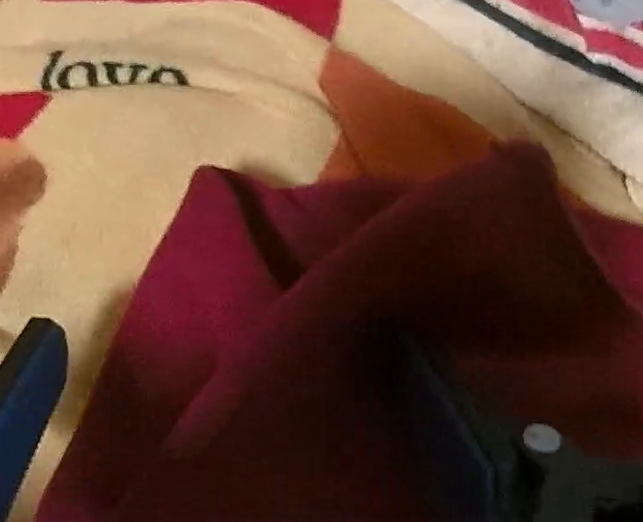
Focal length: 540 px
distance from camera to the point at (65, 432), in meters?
0.120 m from the camera.
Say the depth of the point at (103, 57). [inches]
Roughly 6.2 in.
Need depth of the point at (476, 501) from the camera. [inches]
Maybe 3.0 in.
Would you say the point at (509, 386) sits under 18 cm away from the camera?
yep
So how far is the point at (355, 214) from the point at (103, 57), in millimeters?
That's roughly 98 mm.
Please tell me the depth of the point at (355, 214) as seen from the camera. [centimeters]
It's roughly 13.8 cm from the lens.
